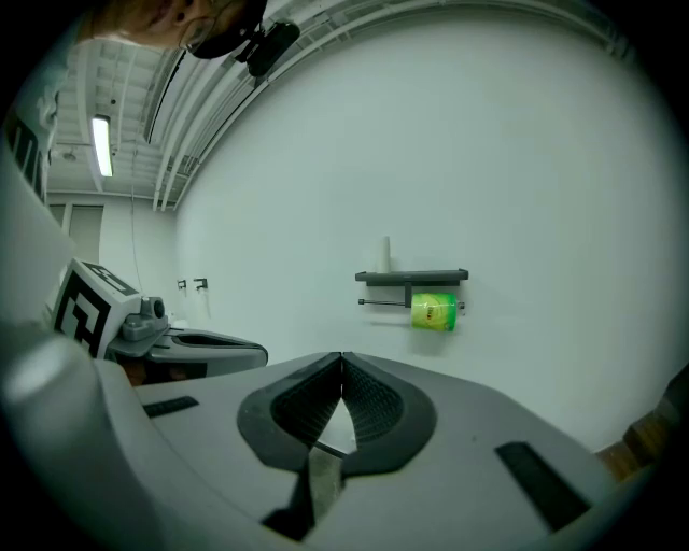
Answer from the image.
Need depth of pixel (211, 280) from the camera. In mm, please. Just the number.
1143

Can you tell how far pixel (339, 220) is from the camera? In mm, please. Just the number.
562

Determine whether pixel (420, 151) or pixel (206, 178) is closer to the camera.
pixel (420, 151)

